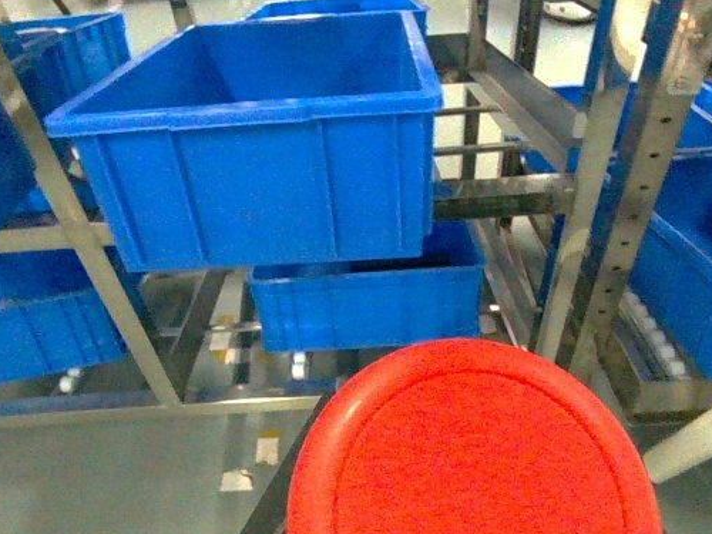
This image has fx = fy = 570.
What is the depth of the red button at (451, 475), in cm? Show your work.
Real size ≈ 4.1 cm
Endpoints: (294, 475), (647, 475)
Apparent size = 647 − 294 = 353 px
Distance from the camera = focal length × real size / apparent size = 570 × 4.1 / 353 = 6.6 cm
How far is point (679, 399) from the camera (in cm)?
89.6
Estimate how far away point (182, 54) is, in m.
0.83
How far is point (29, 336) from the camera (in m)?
1.04
